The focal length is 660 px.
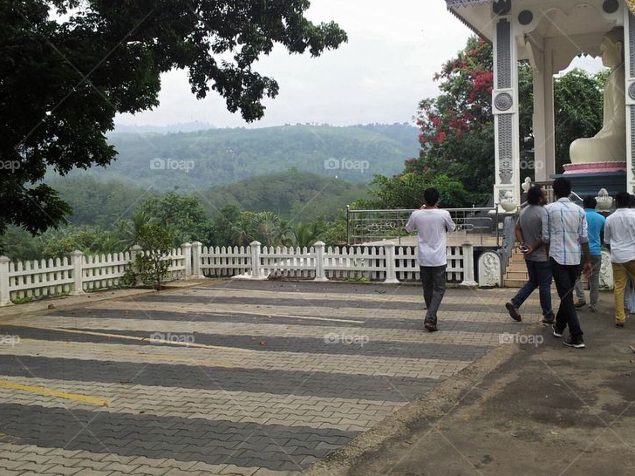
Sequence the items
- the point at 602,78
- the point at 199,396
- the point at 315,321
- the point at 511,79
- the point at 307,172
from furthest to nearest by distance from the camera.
1. the point at 307,172
2. the point at 602,78
3. the point at 511,79
4. the point at 315,321
5. the point at 199,396

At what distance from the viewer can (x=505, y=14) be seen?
57.8ft

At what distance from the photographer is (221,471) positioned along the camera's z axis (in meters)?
4.29

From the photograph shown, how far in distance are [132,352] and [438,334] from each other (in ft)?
12.9

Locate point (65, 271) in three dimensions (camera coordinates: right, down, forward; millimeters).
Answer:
(-5581, 741, 14846)

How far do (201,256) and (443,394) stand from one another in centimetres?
1258

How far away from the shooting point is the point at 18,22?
1478 cm

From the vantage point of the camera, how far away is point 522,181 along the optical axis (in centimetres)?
2454

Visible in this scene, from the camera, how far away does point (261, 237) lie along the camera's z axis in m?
34.2

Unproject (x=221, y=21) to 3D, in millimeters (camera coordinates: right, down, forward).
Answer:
(-2574, -5845, 17756)

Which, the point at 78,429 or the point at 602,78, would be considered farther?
the point at 602,78

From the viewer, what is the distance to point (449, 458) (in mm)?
4390

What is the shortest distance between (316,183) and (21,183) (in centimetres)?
5881

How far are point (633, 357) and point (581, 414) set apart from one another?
2315 millimetres

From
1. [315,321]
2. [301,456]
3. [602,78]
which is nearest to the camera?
[301,456]

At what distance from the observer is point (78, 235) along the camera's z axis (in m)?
37.4

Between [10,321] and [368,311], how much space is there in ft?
19.6

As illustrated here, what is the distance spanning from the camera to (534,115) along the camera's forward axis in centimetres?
2126

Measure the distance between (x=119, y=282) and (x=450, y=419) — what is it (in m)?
12.2

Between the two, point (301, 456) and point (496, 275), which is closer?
point (301, 456)

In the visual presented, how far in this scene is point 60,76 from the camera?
41.1 ft

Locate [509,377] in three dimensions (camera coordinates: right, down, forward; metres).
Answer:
(1.86, 1.35, 6.41)
